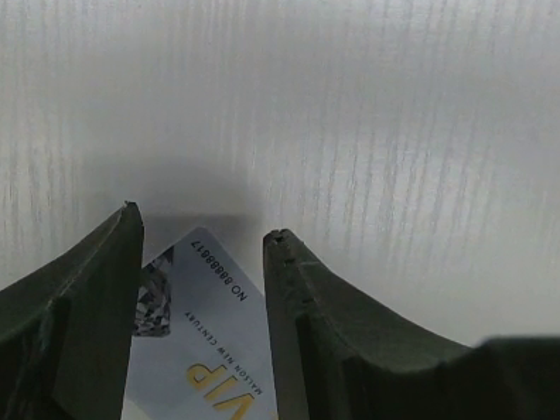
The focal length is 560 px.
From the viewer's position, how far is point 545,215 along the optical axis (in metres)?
0.183

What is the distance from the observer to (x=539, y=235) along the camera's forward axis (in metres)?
0.184

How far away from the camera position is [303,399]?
7.9cm

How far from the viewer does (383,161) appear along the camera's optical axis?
0.166 meters

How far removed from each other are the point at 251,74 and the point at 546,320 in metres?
0.129

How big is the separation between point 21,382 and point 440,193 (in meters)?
0.137

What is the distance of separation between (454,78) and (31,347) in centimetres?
13.5

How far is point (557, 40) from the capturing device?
0.165 metres

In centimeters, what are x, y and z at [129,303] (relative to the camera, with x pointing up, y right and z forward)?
(-2.3, -3.8, 13.8)

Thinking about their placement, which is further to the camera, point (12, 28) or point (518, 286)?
point (518, 286)

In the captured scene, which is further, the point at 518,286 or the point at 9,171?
the point at 518,286

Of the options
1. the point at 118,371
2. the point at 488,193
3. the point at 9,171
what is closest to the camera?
the point at 118,371

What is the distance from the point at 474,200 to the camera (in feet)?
0.577

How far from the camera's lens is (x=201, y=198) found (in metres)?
0.159

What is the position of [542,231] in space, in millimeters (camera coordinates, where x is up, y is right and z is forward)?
(-6, 82, 184)

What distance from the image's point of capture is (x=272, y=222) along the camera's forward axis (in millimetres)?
165

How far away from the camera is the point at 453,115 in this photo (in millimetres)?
166

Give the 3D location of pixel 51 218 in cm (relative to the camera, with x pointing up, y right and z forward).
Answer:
(-0.3, -6.5, 15.2)

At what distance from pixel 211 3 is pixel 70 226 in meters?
0.074

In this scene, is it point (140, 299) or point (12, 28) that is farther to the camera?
point (140, 299)

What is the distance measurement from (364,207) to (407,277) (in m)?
0.029

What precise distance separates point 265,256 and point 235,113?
0.040m

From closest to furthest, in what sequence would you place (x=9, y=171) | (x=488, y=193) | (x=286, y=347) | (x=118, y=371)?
1. (x=286, y=347)
2. (x=118, y=371)
3. (x=9, y=171)
4. (x=488, y=193)
